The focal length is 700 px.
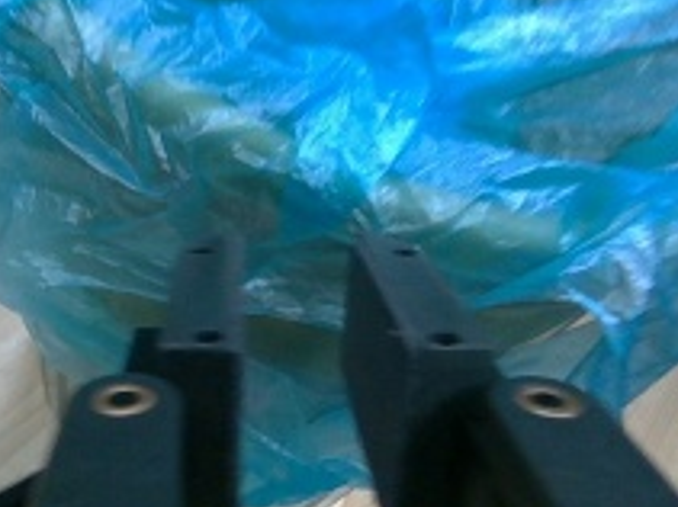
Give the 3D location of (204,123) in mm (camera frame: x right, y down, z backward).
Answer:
(-23, -22, -118)

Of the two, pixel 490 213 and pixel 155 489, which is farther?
pixel 490 213

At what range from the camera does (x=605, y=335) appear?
0.139 metres

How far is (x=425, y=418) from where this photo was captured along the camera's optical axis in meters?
0.079

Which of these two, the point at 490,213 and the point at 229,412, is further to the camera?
the point at 490,213

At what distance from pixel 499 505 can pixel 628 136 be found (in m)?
0.128

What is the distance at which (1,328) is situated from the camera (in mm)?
281

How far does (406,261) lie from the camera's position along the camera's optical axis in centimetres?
9.8

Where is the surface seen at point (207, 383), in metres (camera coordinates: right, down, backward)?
(-0.015, 0.014, -0.075)

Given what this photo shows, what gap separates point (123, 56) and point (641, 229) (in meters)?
0.100

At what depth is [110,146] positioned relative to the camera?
128 millimetres

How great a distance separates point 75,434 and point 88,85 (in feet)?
0.270

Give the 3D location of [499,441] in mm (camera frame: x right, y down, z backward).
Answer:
(15, 18, -71)

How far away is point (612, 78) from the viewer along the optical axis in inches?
7.03

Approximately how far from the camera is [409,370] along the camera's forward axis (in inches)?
3.07

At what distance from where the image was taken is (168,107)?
120mm

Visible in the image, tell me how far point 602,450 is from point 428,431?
0.061 ft

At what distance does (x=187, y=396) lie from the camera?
0.075m

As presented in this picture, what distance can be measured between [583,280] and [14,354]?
23.3 cm

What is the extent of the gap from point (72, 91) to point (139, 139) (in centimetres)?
1.8
